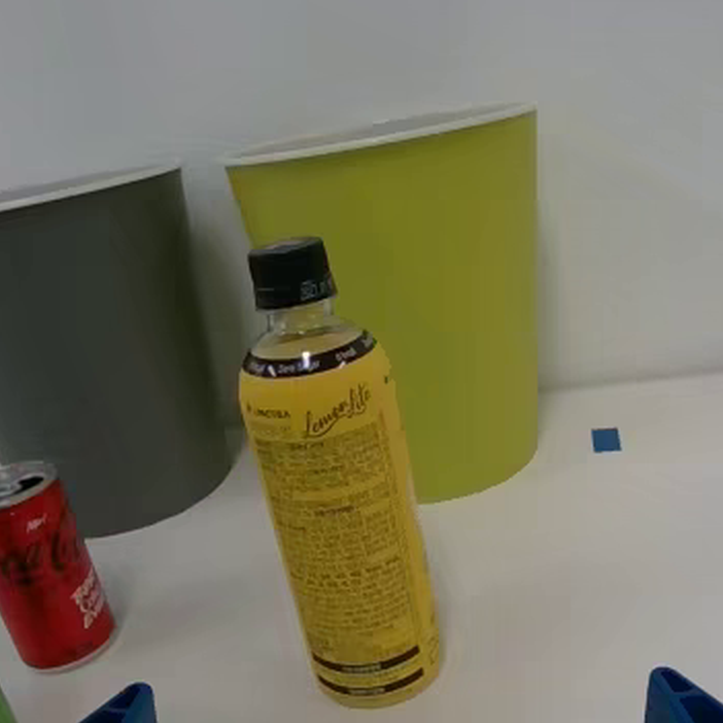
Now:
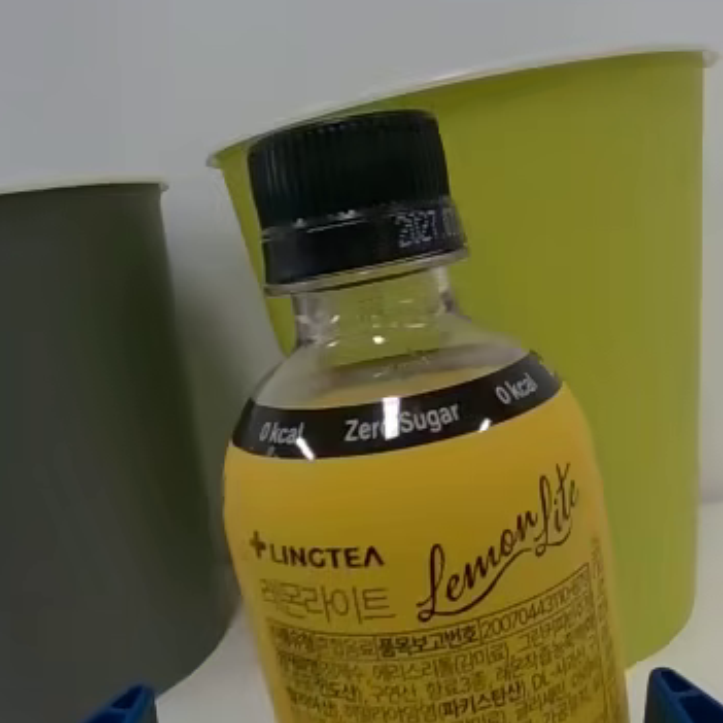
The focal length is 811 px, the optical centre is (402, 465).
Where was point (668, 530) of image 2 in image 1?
[508, 408]
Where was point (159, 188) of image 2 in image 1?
[182, 165]
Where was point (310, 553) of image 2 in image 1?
[266, 412]
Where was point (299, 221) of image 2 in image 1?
[267, 288]
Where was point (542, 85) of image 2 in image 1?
[415, 146]
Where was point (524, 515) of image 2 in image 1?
[342, 402]
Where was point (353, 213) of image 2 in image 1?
[286, 286]
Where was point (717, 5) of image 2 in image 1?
[579, 35]
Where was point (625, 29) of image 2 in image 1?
[514, 49]
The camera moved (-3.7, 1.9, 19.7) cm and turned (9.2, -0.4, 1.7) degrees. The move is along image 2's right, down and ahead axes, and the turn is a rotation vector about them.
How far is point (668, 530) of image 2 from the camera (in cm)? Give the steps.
Match in image 1: (508, 408)
Lens distortion: small
Corrected for the turn = (508, 408) rotated by (-9.2, 0.4, -1.7) degrees = (514, 535)
Disparity in x = 514 − 668 = -154 px
Pixels from centre = 514 − 402 = 112 px
Depth = (focal length × move right − pixels from centre × move ahead) ÷ disparity = (811 × (-3.7) − 112 × 19.7) ÷ (-154) = (-3000.7 − 2206.4) ÷ (-154) = -5207.1 ÷ (-154) = 33.8 cm
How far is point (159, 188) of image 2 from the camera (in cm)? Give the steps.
Match in image 1: (182, 165)
Lens distortion: small
Corrected for the turn = (182, 165) rotated by (-9.2, 0.4, -1.7) degrees = (191, 312)
Disparity in y = 312 − 188 = 124 px
Pixels from centre = 312 − 465 = -153 px
Depth = (focal length × move down − pixels from centre × move ahead) ÷ disparity = (811 × 1.9 − (-153) × 19.7) ÷ 124 = (1540.9 − (-3014.1)) ÷ 124 = 4555 ÷ 124 = 36.7 cm
